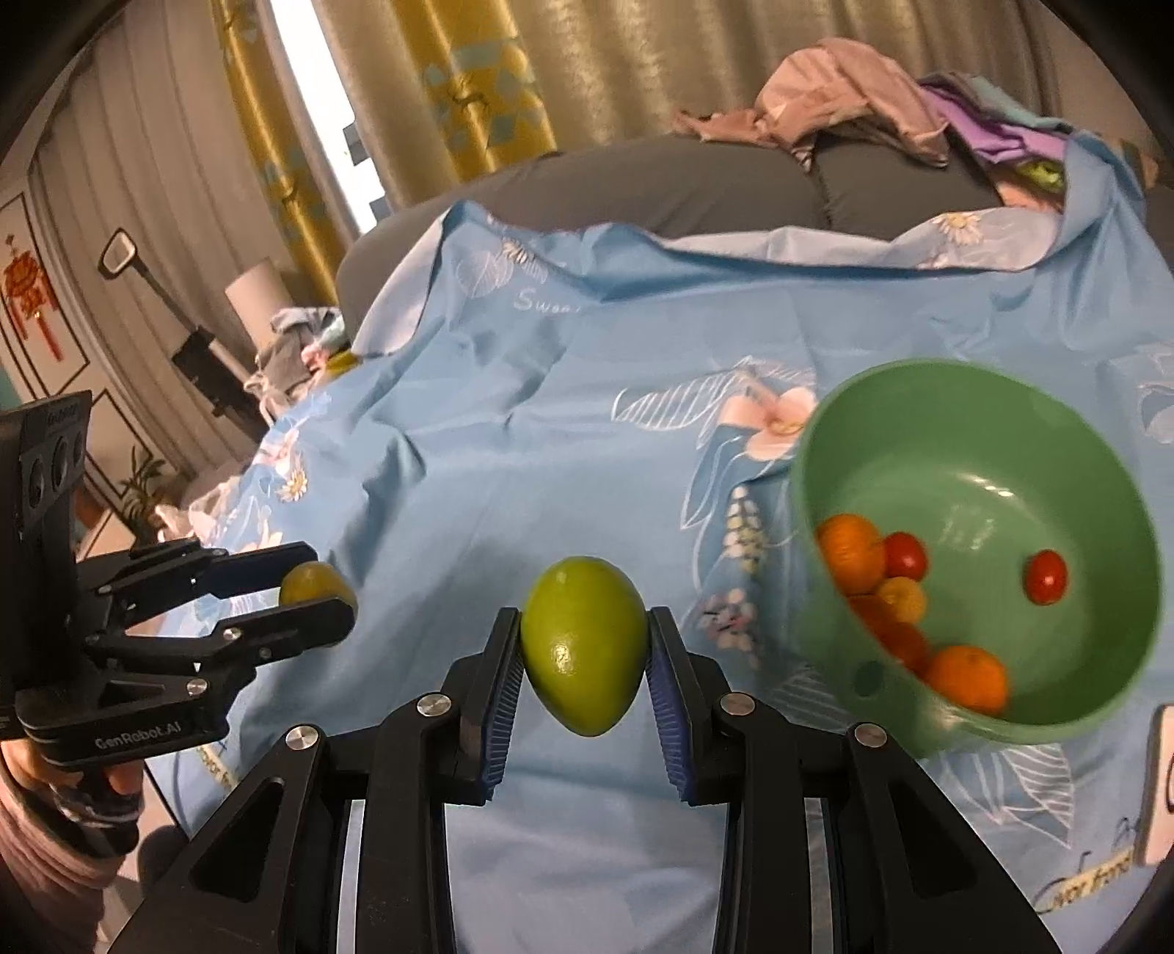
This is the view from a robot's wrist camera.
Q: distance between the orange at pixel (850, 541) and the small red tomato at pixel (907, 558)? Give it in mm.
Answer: As the crow flies, the orange at pixel (850, 541) to the small red tomato at pixel (907, 558) is 38 millimeters.
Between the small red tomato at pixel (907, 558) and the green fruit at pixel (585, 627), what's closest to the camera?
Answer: Of the small red tomato at pixel (907, 558) and the green fruit at pixel (585, 627), the camera is closer to the green fruit.
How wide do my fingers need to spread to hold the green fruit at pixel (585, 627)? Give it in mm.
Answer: Side to side, the width of the green fruit at pixel (585, 627) is about 30 millimeters.
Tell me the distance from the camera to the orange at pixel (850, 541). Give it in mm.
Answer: Seen from the camera, the orange at pixel (850, 541) lies at a depth of 181 millimeters.
